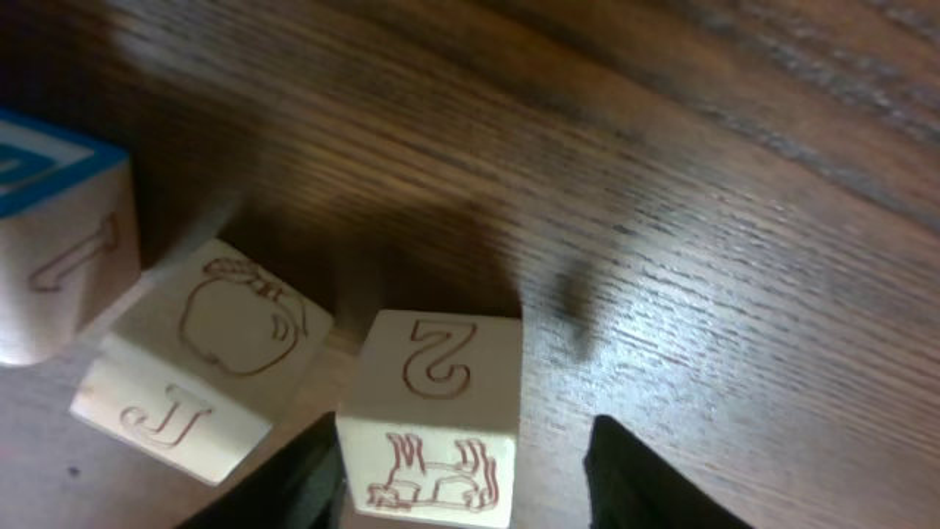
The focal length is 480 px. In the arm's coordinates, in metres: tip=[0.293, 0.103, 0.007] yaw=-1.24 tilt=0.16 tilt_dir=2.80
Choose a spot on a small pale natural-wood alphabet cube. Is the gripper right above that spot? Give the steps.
Small pale natural-wood alphabet cube: pixel (429, 406)
Where the gripper would land: (464, 438)
Offset right in the picture ≈ -0.005 m
Offset up in the picture ≈ 0.016 m
Picture right, in the arm's axes = (cos(yaw), sin(yaw)) = (cos(-1.24), sin(-1.24)) = (0.325, -0.946)
Picture up, in the arm's axes = (-sin(yaw), cos(yaw)) = (0.946, 0.325)
Move = offset right · picture right + offset up · picture up = -0.005 · (0.325, -0.946) + 0.016 · (0.946, 0.325) = (0.014, 0.010) m
Goal = tip + move = (0.293, 0.103) + (0.014, 0.010) = (0.307, 0.113) m
Distance to move = √(0.014² + 0.010²) = 0.017 m
Lined up (within 0.02 m)? 0.017 < 0.02, so yes
